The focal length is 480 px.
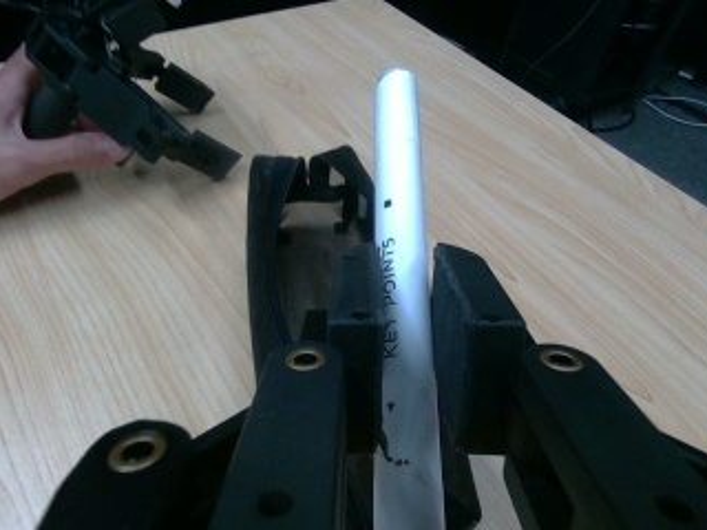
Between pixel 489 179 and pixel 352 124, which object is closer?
pixel 489 179

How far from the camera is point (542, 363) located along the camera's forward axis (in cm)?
7.1

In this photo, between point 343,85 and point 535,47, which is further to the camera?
point 535,47

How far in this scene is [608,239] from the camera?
0.336 metres

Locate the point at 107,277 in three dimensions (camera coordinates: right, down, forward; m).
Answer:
(-0.143, 0.007, 0.279)

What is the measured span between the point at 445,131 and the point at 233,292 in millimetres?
234

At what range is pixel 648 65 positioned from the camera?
142.6 cm

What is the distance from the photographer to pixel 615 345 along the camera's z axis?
0.912ft

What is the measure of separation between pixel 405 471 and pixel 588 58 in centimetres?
157.6

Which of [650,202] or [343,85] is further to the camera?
[343,85]

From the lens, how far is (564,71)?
4.701 ft

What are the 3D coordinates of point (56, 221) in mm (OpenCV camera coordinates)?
(-188, -27, 303)

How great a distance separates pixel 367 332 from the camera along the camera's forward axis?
76 millimetres

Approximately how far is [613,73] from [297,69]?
1.379m

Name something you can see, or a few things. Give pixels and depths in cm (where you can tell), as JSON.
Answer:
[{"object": "pen", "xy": [403, 277], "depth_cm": 10.4}, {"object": "case", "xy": [279, 255]}]

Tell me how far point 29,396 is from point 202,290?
96 mm

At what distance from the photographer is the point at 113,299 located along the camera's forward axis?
270 millimetres

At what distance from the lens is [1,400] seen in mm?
227
